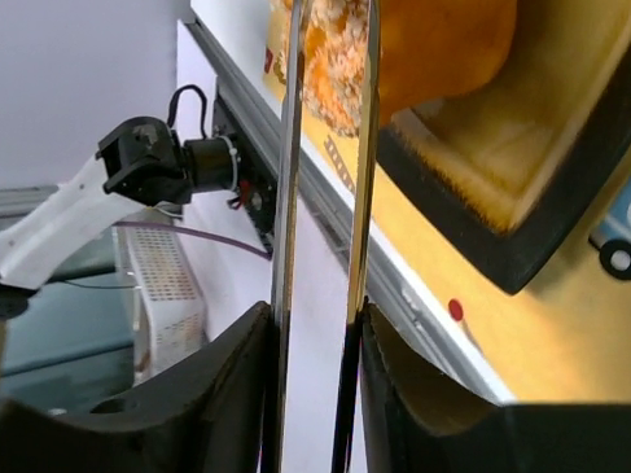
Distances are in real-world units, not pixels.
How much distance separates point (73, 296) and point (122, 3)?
4286mm

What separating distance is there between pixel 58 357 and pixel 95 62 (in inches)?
191.47

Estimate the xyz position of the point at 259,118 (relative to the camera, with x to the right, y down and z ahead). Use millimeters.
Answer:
(-60, -126, 555)

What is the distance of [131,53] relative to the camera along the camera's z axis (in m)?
0.782

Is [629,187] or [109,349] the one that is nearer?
[629,187]

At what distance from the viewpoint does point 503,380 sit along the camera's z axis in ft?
0.917

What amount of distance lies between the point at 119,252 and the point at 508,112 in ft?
3.073

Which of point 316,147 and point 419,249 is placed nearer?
point 419,249

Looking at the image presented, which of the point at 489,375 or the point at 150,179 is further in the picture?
the point at 150,179

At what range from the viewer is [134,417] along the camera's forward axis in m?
0.066

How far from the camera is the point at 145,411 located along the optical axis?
0.071 meters

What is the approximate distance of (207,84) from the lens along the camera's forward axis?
2.279ft

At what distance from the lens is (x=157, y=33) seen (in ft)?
2.545

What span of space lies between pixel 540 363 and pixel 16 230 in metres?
0.577

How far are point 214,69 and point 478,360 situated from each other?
514 millimetres

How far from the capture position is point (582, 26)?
0.205 meters

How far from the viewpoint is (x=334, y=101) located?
0.217 metres

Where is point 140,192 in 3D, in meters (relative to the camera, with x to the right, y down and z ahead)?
(-0.186, -0.046, 0.550)

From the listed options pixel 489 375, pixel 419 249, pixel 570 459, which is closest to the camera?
pixel 570 459

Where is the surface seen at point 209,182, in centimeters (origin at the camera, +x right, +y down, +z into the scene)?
(-12.0, -6.1, 58.6)

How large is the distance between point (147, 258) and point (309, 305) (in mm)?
563

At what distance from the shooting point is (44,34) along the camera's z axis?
2.371ft

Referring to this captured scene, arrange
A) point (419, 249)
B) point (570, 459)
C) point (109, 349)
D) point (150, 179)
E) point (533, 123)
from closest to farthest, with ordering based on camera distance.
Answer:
1. point (570, 459)
2. point (533, 123)
3. point (419, 249)
4. point (150, 179)
5. point (109, 349)
